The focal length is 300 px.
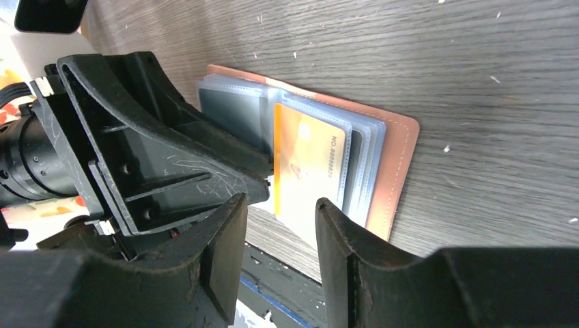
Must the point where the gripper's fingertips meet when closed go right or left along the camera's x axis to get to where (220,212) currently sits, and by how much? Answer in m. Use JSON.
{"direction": "left", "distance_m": 0.023}

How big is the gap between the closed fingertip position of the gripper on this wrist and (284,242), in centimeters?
11.1

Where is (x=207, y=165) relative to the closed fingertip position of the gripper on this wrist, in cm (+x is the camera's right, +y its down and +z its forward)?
(-4.1, -1.9, 1.7)

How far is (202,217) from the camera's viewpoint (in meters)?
0.174

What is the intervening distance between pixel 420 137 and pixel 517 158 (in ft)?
0.121

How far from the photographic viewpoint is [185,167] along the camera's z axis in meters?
0.167

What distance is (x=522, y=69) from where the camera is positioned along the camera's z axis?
102 millimetres

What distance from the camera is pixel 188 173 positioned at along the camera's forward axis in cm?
16.9

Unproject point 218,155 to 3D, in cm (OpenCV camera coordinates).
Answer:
(-3.9, -0.7, 16.9)

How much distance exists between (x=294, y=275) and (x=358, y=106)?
167mm

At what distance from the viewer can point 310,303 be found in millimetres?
256

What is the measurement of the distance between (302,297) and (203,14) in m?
0.243

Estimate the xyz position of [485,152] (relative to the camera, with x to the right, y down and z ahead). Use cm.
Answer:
(8.1, -0.6, 11.9)

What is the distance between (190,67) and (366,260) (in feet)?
0.773

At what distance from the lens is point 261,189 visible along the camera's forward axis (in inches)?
6.81

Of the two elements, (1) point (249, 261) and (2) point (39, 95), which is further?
(1) point (249, 261)

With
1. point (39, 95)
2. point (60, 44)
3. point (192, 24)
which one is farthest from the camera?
point (192, 24)

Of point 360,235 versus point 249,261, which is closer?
point 360,235

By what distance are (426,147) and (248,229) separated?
19.5 cm

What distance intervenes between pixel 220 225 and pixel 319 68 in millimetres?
103

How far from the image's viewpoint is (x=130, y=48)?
0.324 meters

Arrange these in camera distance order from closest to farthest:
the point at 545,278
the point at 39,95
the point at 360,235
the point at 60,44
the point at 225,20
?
1. the point at 545,278
2. the point at 360,235
3. the point at 39,95
4. the point at 60,44
5. the point at 225,20

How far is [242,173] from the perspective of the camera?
0.169 m

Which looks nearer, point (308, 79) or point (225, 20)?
point (308, 79)

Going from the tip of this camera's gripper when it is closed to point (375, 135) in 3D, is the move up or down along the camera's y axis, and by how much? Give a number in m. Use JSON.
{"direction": "up", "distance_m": 0.033}

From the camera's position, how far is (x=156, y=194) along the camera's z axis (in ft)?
0.572

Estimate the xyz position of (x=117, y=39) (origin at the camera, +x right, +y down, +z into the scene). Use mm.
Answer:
(-196, -149, 339)
